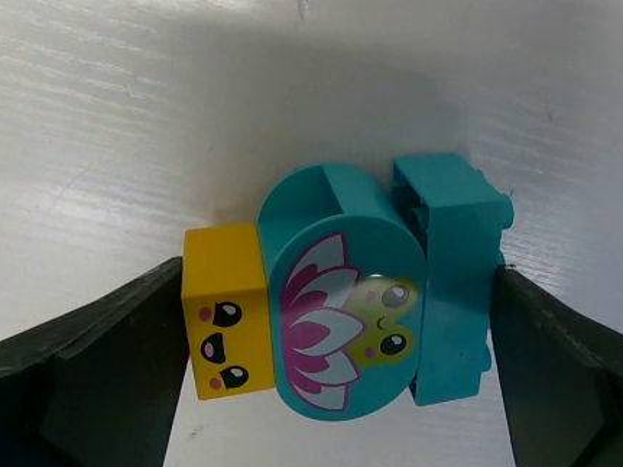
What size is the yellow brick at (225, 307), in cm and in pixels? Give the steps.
True size ≈ 4.3 cm
Edges: (215, 227), (237, 393)
Size in pixels = √((237 − 215)² + (393 − 227)²) = 167 px
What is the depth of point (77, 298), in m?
0.174
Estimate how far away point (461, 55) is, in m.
0.148
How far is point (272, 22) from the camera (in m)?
0.140
